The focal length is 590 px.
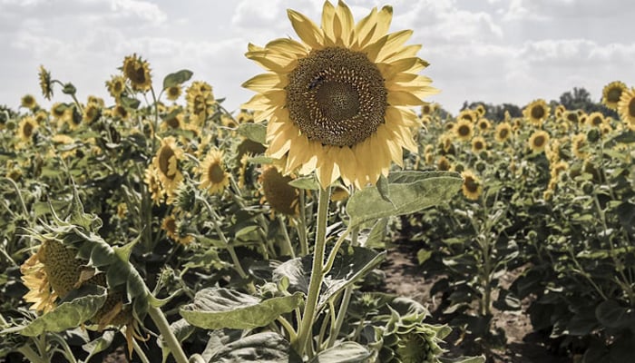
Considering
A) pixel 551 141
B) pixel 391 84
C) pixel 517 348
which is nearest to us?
pixel 391 84

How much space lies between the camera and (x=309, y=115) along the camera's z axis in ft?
3.93

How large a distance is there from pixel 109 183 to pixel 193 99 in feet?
3.82

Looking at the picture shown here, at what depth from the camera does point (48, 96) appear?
517cm

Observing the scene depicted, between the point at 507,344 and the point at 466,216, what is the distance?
3.00ft

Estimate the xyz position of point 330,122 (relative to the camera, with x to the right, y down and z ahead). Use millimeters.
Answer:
(27, -123, 1217)

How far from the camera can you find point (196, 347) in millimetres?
2902

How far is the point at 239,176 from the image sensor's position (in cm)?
291

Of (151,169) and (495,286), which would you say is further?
(495,286)

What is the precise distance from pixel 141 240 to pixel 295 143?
2.83m

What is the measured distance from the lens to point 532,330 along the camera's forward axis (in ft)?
13.7

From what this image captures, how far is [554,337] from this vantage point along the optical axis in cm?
351

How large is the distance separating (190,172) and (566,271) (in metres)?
2.35

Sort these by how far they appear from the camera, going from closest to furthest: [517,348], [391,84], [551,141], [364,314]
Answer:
[391,84] < [364,314] < [517,348] < [551,141]

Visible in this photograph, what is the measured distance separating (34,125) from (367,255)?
17.3 ft

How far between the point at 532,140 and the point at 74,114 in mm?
4584

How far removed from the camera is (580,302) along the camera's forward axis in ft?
11.6

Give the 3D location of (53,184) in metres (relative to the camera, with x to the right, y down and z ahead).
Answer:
(-2.35, 0.03, 5.22)

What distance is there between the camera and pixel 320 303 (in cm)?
115

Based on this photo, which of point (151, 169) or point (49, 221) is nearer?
point (151, 169)

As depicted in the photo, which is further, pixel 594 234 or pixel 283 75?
pixel 594 234

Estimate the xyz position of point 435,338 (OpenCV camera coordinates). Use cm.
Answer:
(25, 34, 126)

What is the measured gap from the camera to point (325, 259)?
1589mm
